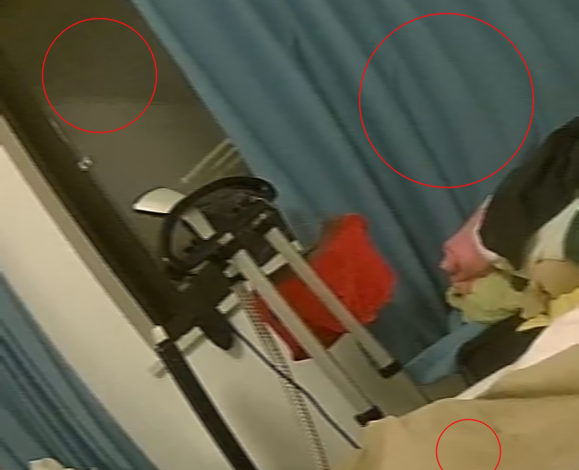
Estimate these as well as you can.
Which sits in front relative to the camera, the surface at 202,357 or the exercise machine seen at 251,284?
exercise machine seen at 251,284
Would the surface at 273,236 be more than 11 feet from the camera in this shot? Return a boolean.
false
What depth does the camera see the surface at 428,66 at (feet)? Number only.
5.1
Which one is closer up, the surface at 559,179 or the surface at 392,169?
surface at 559,179
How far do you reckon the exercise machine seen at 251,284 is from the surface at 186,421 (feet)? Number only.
3.1
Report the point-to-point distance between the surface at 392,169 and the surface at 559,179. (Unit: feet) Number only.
1.8
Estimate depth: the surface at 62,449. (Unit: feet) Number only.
6.6
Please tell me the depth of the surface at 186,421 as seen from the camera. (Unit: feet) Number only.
6.6
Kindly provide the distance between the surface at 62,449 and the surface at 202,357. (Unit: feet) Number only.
2.0
